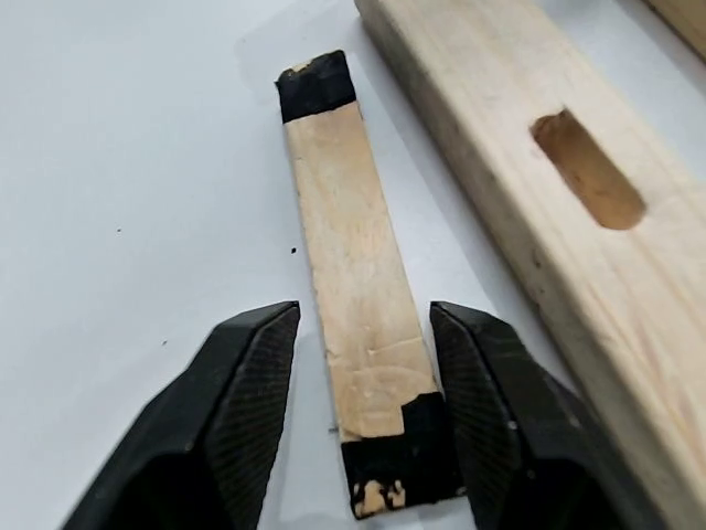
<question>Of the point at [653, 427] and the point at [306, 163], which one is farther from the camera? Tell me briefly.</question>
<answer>That would be the point at [306, 163].</answer>
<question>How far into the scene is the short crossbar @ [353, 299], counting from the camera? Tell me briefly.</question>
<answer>Depth: 10.4 cm.</answer>
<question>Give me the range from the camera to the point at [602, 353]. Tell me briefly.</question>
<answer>Looks like 7.6 cm.</answer>
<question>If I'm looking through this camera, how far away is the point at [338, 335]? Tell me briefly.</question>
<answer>The depth is 10.1 cm.</answer>
